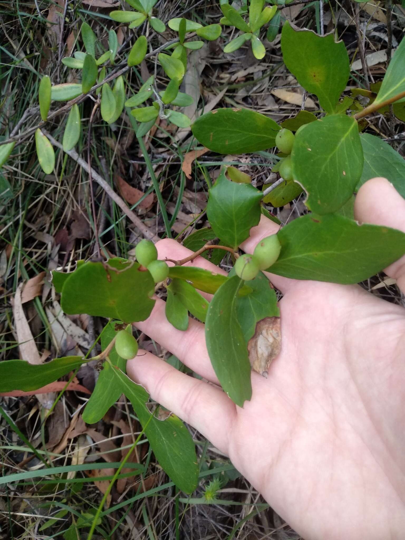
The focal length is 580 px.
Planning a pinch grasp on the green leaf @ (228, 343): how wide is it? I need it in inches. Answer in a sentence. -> It's about 0.6 in across.
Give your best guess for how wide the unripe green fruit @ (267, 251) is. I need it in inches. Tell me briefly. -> Best guess: 0.4 in.
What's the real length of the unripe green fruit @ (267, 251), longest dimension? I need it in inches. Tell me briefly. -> Roughly 0.6 in.
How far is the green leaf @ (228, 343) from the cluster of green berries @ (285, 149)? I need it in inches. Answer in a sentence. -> The distance is about 3.3 in.
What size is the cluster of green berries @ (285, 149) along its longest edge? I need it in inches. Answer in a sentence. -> I'd guess 0.9 in.
